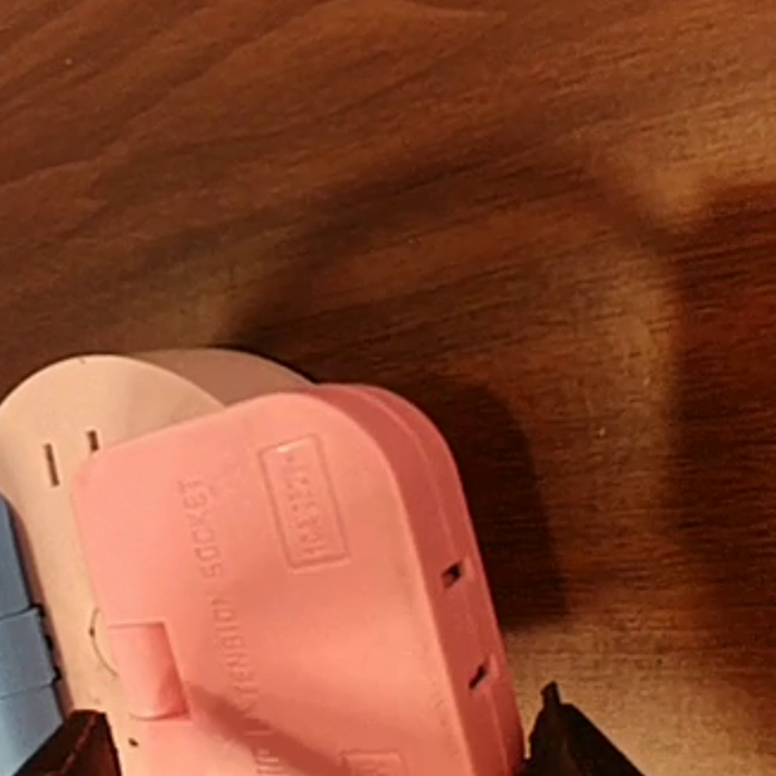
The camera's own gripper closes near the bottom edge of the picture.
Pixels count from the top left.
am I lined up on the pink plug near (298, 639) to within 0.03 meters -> Yes.
